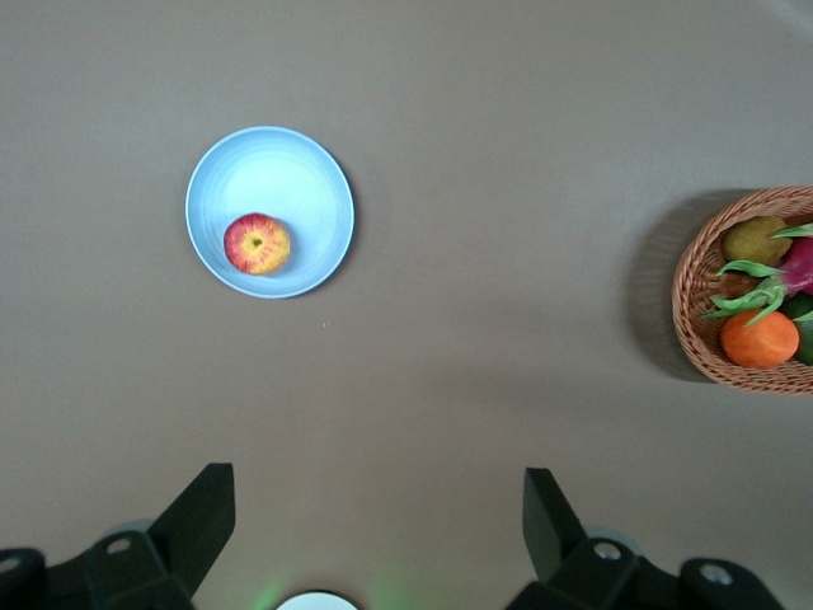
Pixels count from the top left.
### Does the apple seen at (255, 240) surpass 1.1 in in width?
Yes.

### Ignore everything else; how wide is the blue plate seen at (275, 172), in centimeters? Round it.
20

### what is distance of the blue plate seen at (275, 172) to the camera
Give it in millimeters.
594

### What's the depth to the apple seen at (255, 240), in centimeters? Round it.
55

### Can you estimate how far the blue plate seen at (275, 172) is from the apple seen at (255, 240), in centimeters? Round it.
10

